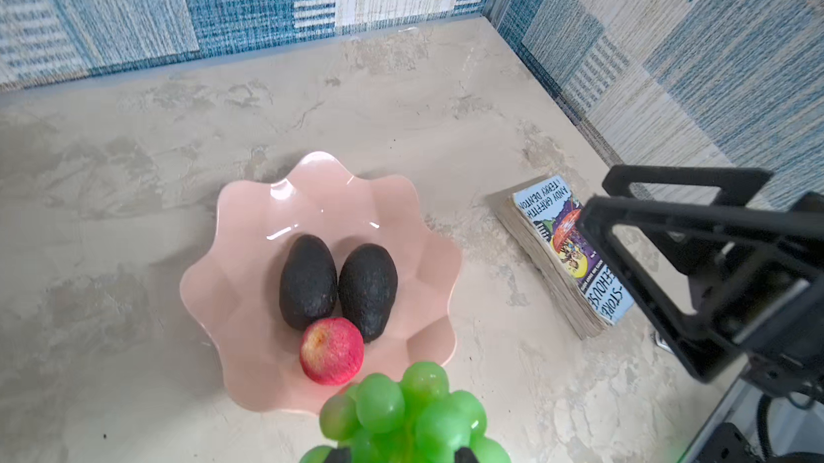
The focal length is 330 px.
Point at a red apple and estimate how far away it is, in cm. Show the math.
Location: (331, 351)
Opposite edges: (299, 351), (364, 351)
Size in the image = 364 − 299 = 65 px
Physical size ≈ 5.4 cm
Depth = focal length × physical size / size in the image = 330 × 5.4 / 65 = 27.4 cm
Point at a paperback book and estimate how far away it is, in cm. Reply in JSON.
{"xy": [569, 247], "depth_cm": 44.8}
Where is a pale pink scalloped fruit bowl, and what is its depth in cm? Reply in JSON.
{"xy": [323, 178], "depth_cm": 36.9}
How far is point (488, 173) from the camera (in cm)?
50.3
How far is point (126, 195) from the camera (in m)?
0.358
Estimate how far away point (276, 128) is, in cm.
44.0
